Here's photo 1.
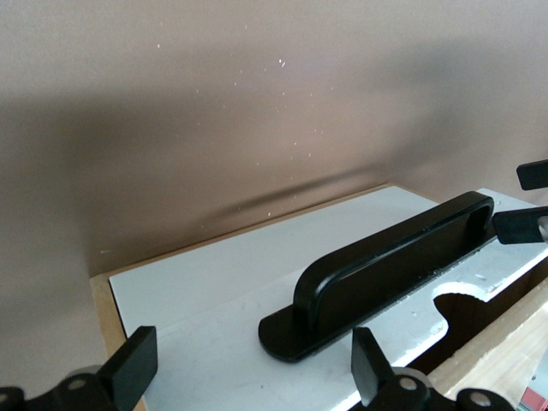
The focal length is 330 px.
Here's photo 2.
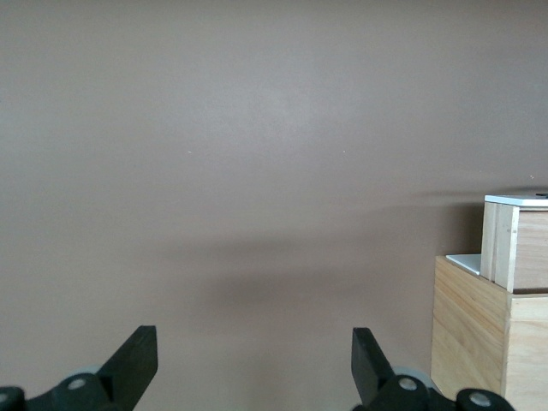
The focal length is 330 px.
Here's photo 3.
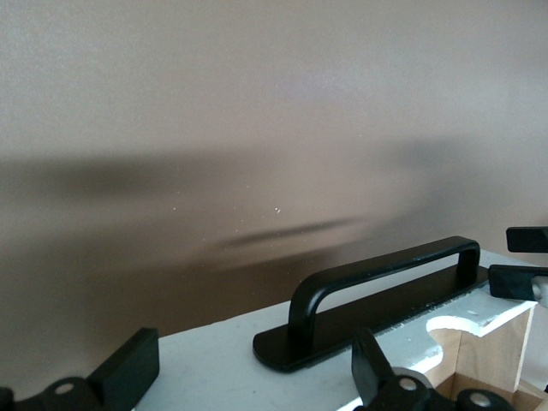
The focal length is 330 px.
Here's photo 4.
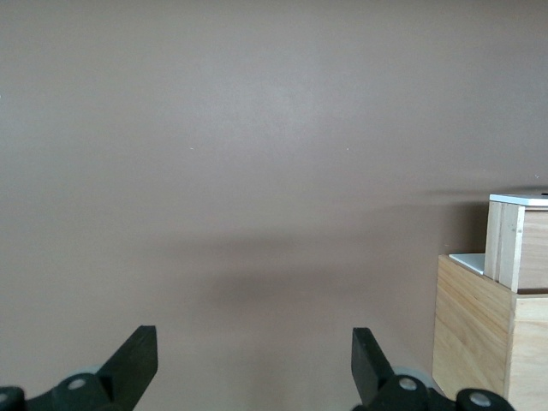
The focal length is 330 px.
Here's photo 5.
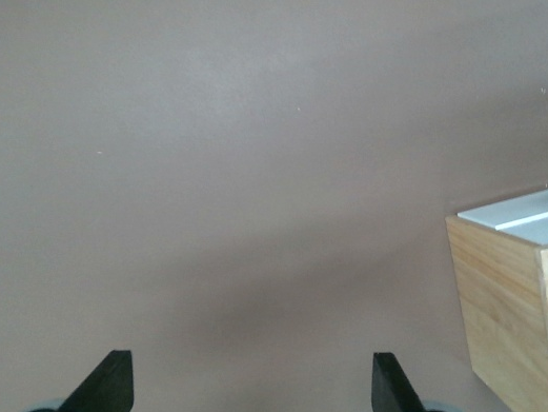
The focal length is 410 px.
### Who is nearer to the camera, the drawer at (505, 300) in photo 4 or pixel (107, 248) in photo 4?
the drawer at (505, 300) in photo 4

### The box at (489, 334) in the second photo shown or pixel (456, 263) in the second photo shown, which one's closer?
the box at (489, 334) in the second photo shown

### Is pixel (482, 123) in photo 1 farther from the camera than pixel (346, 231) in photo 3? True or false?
true

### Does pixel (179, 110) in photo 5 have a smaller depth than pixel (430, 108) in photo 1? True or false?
false

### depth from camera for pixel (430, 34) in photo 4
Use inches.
about 22.1 in

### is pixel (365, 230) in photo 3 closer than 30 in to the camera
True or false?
true

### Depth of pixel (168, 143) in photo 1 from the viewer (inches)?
about 9.7 in

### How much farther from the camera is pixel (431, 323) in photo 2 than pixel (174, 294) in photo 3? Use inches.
14.3 in

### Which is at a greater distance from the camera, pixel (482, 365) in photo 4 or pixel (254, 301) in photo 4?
pixel (254, 301) in photo 4

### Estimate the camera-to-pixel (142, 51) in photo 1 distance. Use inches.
about 8.4 in

